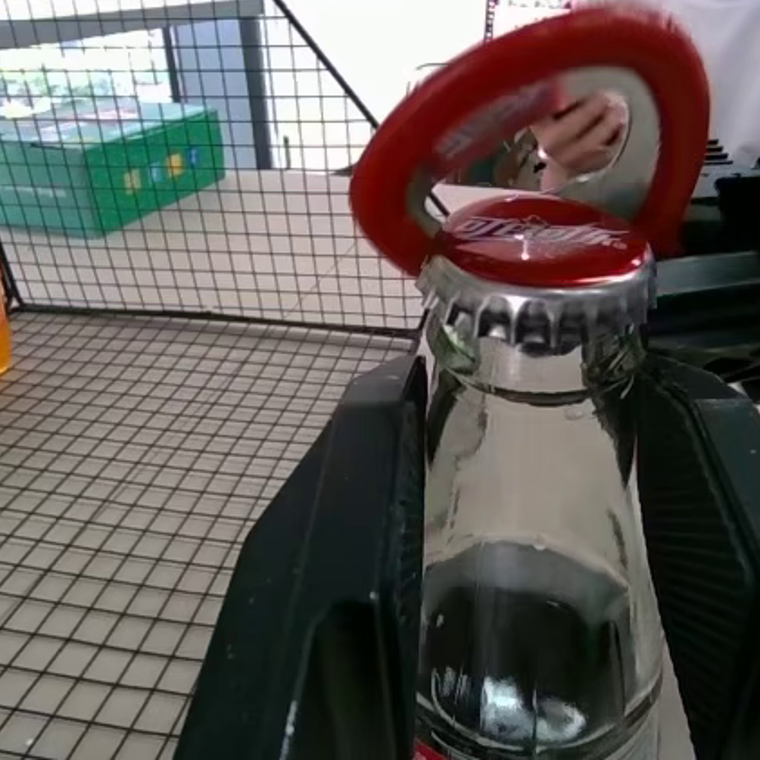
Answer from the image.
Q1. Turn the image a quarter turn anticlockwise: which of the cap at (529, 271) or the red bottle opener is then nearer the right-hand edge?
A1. The cap.

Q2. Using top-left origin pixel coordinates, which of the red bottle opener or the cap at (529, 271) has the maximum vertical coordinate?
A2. The cap.

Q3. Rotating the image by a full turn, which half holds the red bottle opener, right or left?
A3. Right.

